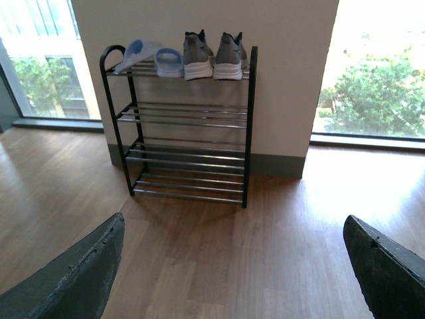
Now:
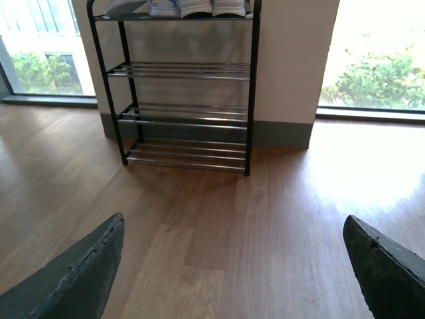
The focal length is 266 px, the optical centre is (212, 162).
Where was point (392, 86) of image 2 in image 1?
[390, 89]
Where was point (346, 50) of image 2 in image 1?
[345, 51]
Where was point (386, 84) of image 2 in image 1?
[384, 87]
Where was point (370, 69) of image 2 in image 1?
[369, 71]
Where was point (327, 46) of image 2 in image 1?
[325, 50]
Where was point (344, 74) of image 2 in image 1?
[343, 76]
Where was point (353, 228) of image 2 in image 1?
on the gripper
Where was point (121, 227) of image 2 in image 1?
on the gripper
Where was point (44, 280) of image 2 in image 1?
on the gripper
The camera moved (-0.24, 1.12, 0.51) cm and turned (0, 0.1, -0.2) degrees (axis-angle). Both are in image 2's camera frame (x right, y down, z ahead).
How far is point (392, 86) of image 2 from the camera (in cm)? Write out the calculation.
In image 1: (390, 89)
Lens distortion: small
Corrected for the turn = (390, 89) rotated by (0, -0.1, 0.2) degrees = (390, 90)
Shift in y = 90 - 86 = 4 px, too small to triangulate
Estimated depth ≈ 121.1 cm
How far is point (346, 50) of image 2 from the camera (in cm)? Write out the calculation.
In image 1: (345, 51)
Lens distortion: small
Corrected for the turn = (345, 51) rotated by (0, -0.1, 0.2) degrees = (345, 52)
Shift in y = 52 - 50 = 2 px, too small to triangulate
Estimated depth ≈ 116.8 cm
